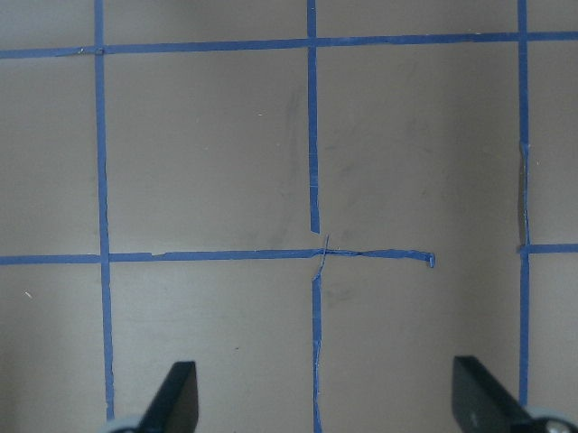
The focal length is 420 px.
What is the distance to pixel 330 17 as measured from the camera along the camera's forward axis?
46.8cm

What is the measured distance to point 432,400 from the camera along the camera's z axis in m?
0.485

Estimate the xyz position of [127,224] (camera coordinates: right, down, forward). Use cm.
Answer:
(-18.8, 0.7, 48.5)

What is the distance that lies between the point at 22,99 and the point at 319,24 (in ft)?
1.151

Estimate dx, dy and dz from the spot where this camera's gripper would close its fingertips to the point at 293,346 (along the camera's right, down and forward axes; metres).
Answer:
(-0.009, 0.092, 0.326)

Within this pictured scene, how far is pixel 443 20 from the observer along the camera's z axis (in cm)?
46.5

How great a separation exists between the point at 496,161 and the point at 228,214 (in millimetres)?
308

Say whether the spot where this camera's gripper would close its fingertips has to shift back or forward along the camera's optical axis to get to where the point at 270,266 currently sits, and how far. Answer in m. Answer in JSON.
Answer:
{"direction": "forward", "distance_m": 0.322}

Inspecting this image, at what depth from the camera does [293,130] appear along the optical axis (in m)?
0.475

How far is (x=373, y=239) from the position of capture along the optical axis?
478 millimetres

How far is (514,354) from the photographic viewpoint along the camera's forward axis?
481 mm

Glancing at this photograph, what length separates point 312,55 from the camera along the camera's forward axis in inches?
18.54

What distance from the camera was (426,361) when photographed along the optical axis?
1.586 ft

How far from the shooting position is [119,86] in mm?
477

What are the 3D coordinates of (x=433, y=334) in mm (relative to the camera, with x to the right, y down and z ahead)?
(165, 134, 482)

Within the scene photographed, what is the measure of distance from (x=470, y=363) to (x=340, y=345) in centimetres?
36.3

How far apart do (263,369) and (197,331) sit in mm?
89

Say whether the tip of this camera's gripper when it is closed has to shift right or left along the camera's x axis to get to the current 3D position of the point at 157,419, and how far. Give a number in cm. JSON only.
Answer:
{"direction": "left", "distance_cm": 4.7}

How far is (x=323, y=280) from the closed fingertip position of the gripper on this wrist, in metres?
0.323

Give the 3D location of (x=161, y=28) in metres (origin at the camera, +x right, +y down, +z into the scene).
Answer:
(-0.146, -0.215, 0.473)

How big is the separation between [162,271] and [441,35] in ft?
1.356

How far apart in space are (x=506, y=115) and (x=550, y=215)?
0.407ft
